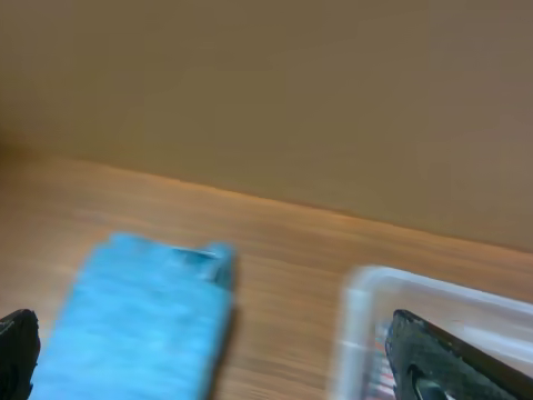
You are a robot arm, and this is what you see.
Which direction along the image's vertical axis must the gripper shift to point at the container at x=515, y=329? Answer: down
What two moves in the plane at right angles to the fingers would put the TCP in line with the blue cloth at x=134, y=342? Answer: left 8.1 centimetres, down 21.5 centimetres
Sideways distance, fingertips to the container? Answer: right 22.2 centimetres
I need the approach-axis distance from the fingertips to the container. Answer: 12.5 centimetres
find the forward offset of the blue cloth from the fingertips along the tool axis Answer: 19.1 centimetres
